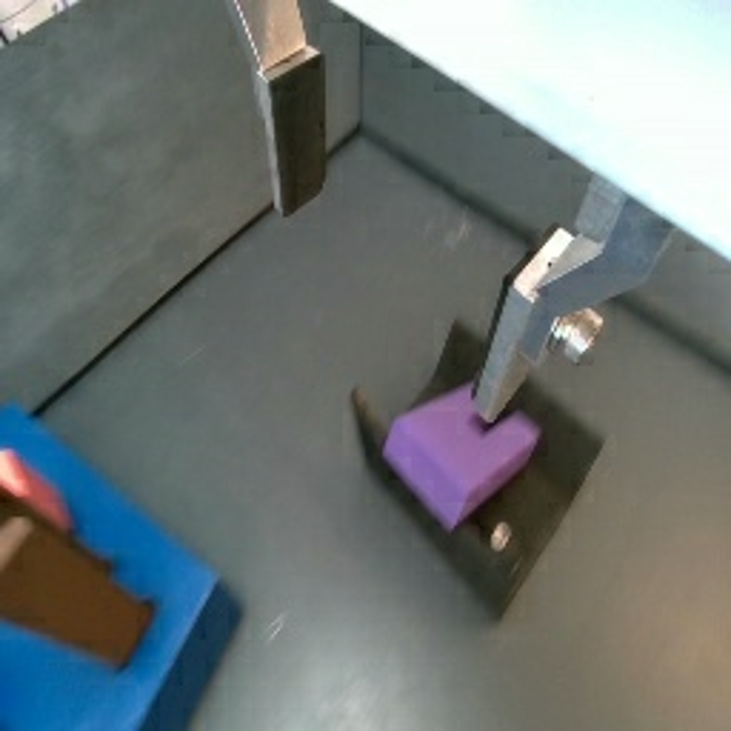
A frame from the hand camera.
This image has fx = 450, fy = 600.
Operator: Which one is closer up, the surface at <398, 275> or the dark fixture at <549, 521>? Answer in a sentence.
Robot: Weighing the surface at <398, 275> against the dark fixture at <549, 521> for camera distance, the nearer is the dark fixture at <549, 521>.
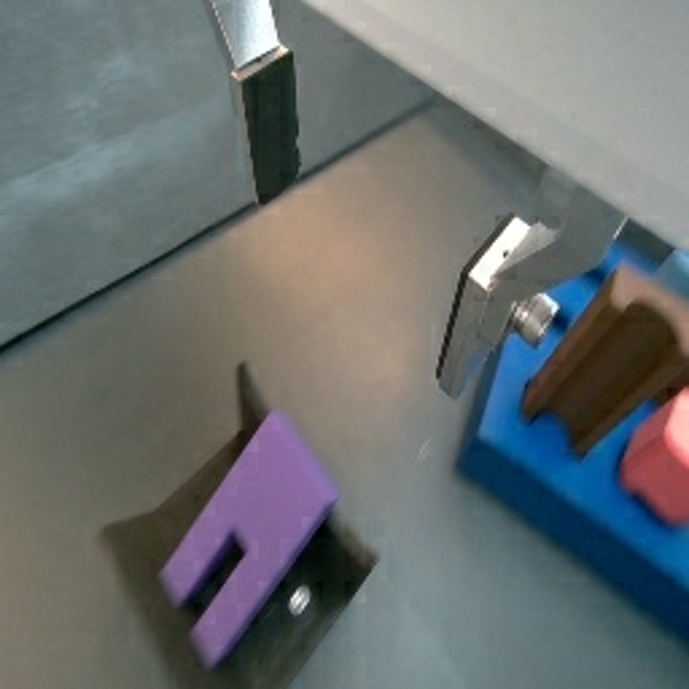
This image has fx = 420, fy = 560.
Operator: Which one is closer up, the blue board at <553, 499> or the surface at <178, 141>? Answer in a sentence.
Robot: Weighing the blue board at <553, 499> against the surface at <178, 141> for camera distance, the nearer is the blue board at <553, 499>.
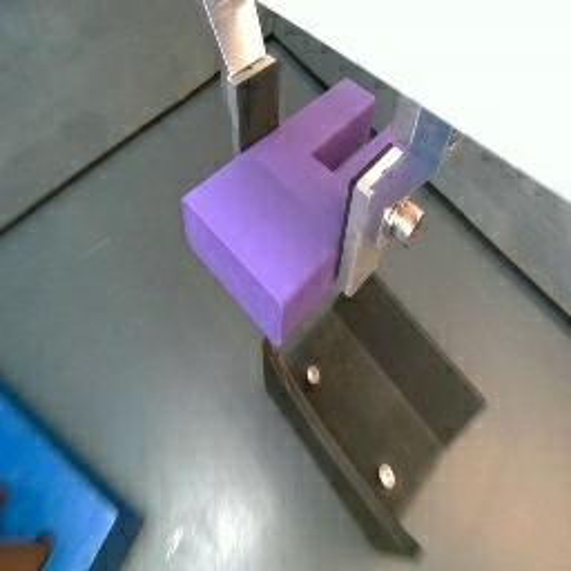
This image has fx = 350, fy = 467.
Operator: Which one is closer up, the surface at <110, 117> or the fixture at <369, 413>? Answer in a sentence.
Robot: Weighing the surface at <110, 117> against the fixture at <369, 413> for camera distance, the nearer is the fixture at <369, 413>.
